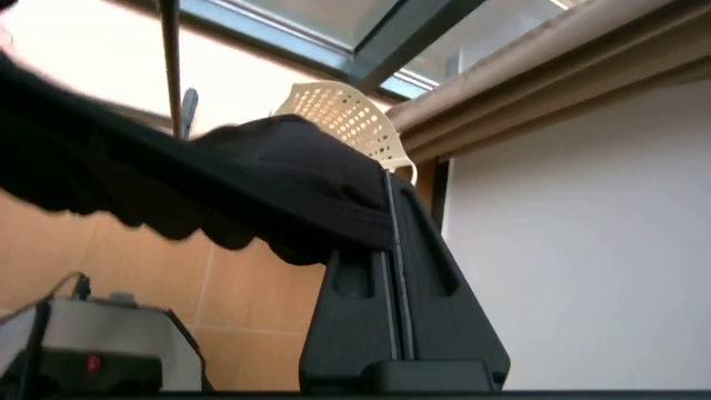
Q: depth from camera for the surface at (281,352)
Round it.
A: Around 118 cm
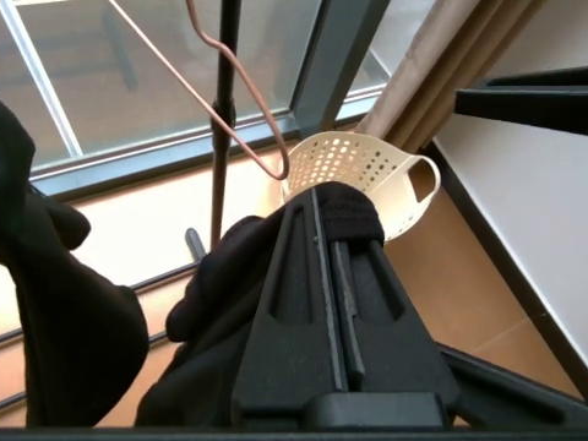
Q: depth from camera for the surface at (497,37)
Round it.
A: Around 100 cm
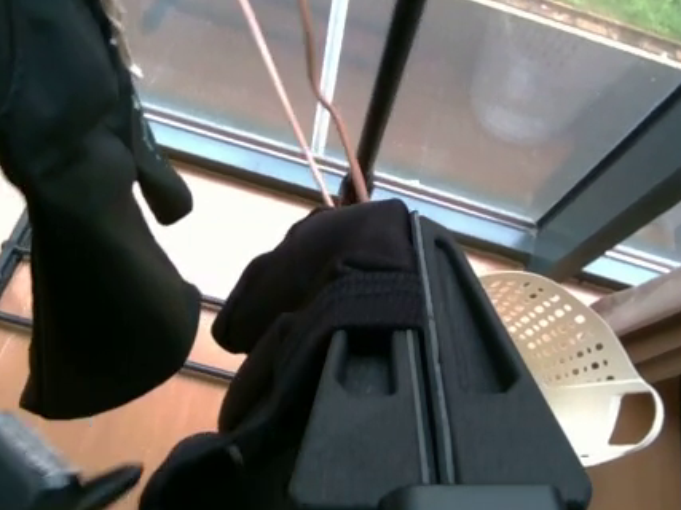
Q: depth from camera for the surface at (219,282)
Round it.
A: Around 129 cm
